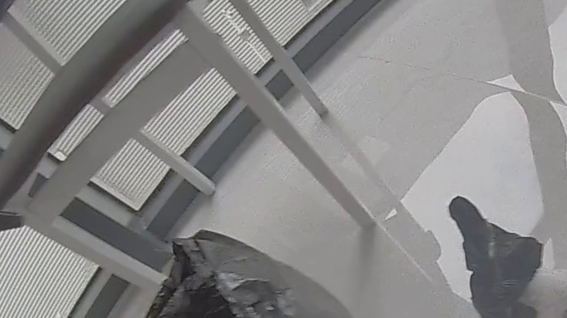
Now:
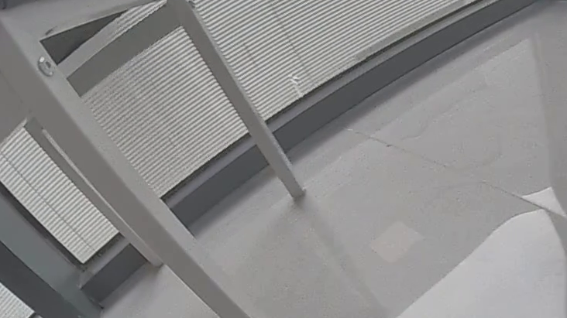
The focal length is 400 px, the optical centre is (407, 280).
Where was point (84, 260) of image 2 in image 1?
[138, 207]
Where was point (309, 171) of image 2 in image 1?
[324, 90]
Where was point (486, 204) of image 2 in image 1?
[477, 93]
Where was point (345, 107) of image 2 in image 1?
[336, 34]
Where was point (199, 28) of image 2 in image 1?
out of view
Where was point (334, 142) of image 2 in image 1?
[337, 65]
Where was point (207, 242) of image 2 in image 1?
[254, 163]
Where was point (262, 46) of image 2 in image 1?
out of view
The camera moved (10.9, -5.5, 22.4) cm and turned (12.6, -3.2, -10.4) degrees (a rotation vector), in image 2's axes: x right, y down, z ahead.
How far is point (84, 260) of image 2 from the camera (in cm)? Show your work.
In image 1: (138, 207)
Lens distortion: too large to triangulate
Depth by eye ~ 73.3 cm
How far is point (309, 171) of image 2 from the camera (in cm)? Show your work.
In image 1: (324, 90)
Lens distortion: too large to triangulate
Depth by eye ~ 72.8 cm
